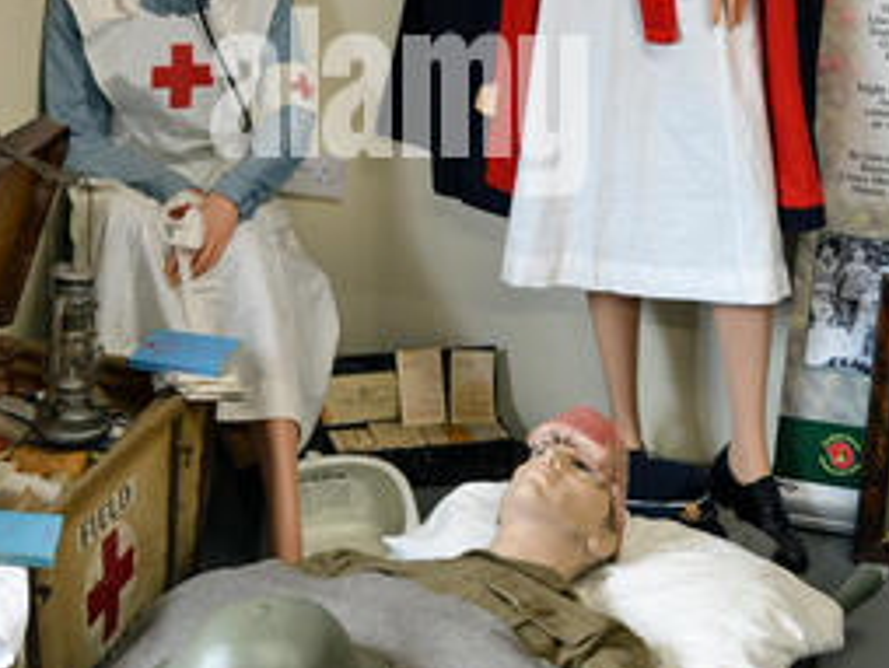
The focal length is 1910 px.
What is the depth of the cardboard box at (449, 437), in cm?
355.5
